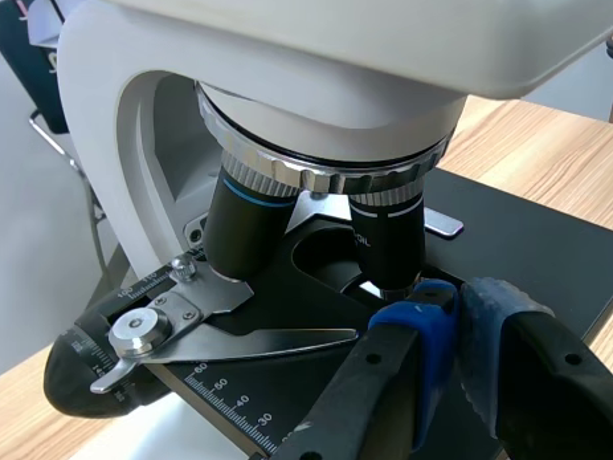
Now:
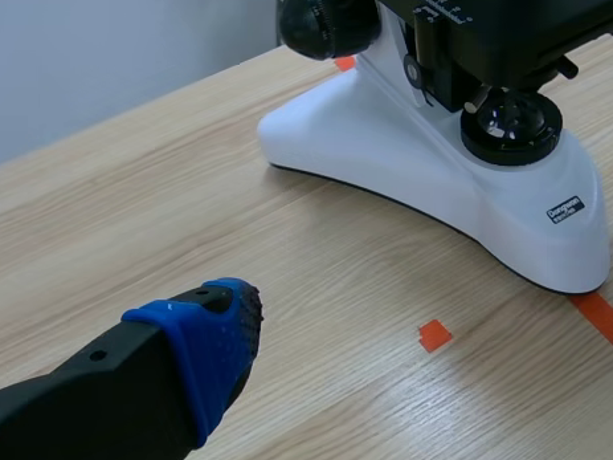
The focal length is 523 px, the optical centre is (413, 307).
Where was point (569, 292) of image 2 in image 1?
out of view
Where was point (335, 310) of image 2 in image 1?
out of view
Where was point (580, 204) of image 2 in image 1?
out of view
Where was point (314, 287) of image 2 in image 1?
out of view
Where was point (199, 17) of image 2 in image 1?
out of view
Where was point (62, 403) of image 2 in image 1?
on the gripper
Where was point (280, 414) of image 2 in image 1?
out of view
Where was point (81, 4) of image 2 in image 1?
out of view
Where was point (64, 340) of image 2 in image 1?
out of view
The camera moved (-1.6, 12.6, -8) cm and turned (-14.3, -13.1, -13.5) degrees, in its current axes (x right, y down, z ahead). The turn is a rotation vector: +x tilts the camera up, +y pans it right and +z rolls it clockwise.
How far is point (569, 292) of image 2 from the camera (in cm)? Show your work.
Same point in image 1: out of view, so can't triangulate
Depth ≈ 33.9 cm
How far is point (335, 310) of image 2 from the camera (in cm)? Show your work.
Same point in image 1: out of view, so can't triangulate
Depth ≈ 36.4 cm
